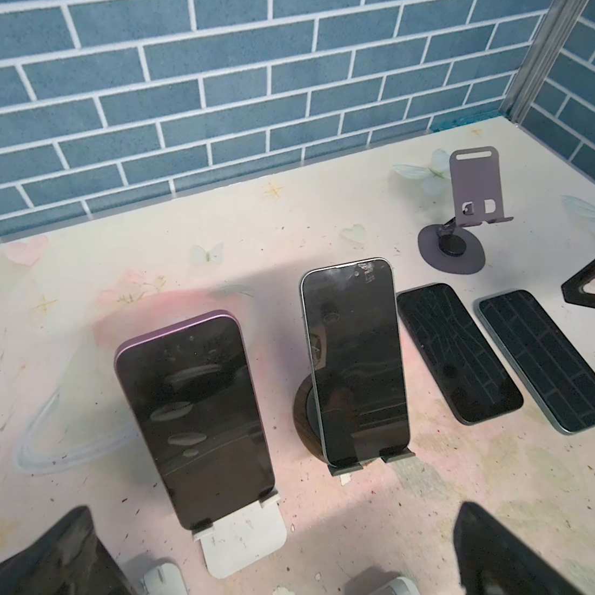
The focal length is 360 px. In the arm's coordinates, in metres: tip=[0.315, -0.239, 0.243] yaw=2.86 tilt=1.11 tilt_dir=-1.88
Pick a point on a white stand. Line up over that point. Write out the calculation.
White stand: pixel (249, 539)
Going straight down, the gripper lands at: (262, 563)
Error right in the image ~ -0.010 m
Error up in the image ~ 0.015 m
Image right, in the arm's axes = (cos(yaw), sin(yaw)) = (cos(2.86), sin(2.86)) = (-0.961, 0.278)
Image up, in the arm's axes = (-sin(yaw), cos(yaw)) = (-0.278, -0.961)
Move = error right * image right + error up * image up = -0.010 * (-0.961, 0.278) + 0.015 * (-0.278, -0.961) = (0.005, -0.017) m
Target = tip + move = (0.315, -0.239) + (0.005, -0.017) = (0.320, -0.256) m
Length of the move = sqrt(0.005**2 + (-0.017)**2) = 0.018 m
Lined up already (within 0.02 m)? 0.018 < 0.02, so yes
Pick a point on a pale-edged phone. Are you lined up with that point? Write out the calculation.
Pale-edged phone: pixel (356, 364)
Going straight down, the gripper lands at: (262, 563)
Error right in the image ~ 0.068 m
Error up in the image ~ 0.111 m
Image right, in the arm's axes = (cos(yaw), sin(yaw)) = (cos(2.86), sin(2.86)) = (-0.961, 0.278)
Image up, in the arm's axes = (-sin(yaw), cos(yaw)) = (-0.278, -0.961)
Move = error right * image right + error up * image up = 0.068 * (-0.961, 0.278) + 0.111 * (-0.278, -0.961) = (-0.096, -0.088) m
Target = tip + move = (0.315, -0.239) + (-0.096, -0.088) = (0.219, -0.327) m
Length of the move = sqrt((-0.096)**2 + (-0.088)**2) = 0.130 m
Lined up (within 0.02 m)? 0.130 >= 0.02, so no
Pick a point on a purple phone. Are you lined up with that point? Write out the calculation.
Purple phone: pixel (196, 421)
Going straight down, the gripper lands at: (262, 563)
Error right in the image ~ -0.042 m
Error up in the image ~ 0.062 m
Image right, in the arm's axes = (cos(yaw), sin(yaw)) = (cos(2.86), sin(2.86)) = (-0.961, 0.278)
Image up, in the arm's axes = (-sin(yaw), cos(yaw)) = (-0.278, -0.961)
Move = error right * image right + error up * image up = -0.042 * (-0.961, 0.278) + 0.062 * (-0.278, -0.961) = (0.023, -0.071) m
Target = tip + move = (0.315, -0.239) + (0.023, -0.071) = (0.338, -0.310) m
Length of the move = sqrt(0.023**2 + (-0.071)**2) = 0.075 m
Lined up (within 0.02 m)? 0.075 >= 0.02, so no
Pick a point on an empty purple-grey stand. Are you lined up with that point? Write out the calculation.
Empty purple-grey stand: pixel (470, 190)
Going straight down, the gripper lands at: (262, 563)
Error right in the image ~ 0.229 m
Error up in the image ~ 0.318 m
Image right, in the arm's axes = (cos(yaw), sin(yaw)) = (cos(2.86), sin(2.86)) = (-0.961, 0.278)
Image up, in the arm's axes = (-sin(yaw), cos(yaw)) = (-0.278, -0.961)
Move = error right * image right + error up * image up = 0.229 * (-0.961, 0.278) + 0.318 * (-0.278, -0.961) = (-0.308, -0.242) m
Target = tip + move = (0.315, -0.239) + (-0.308, -0.242) = (0.007, -0.481) m
Length of the move = sqrt((-0.308)**2 + (-0.242)**2) = 0.392 m
Lined up (within 0.02 m)? 0.392 >= 0.02, so no
